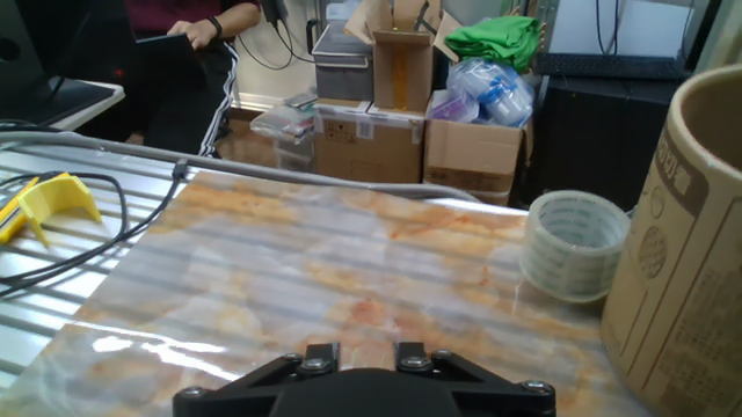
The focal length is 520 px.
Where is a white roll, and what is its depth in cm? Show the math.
Position in the image: (577, 224)
Edges: (555, 295), (587, 194)
Span in the image = sqrt((587 - 555)^2 + (295 - 194)^2) = 106 px
Actual span ≈ 11.1 cm
Distance = focal length * actual span / span in the image = 520 * 11.1 / 106 = 54.5 cm
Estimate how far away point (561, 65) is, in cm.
171.3
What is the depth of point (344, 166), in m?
1.891
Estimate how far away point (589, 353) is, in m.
0.456
